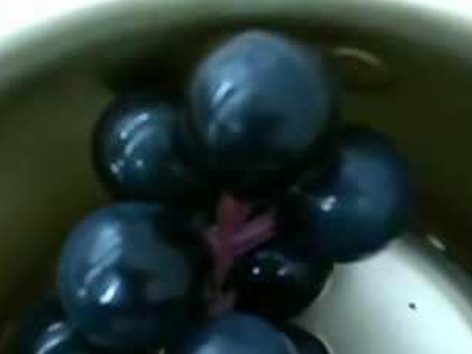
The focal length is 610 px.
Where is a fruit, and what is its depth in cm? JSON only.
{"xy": [264, 94], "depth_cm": 7.6}
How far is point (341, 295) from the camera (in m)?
0.138
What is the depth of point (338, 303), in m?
0.138
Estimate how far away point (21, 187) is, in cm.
10.7
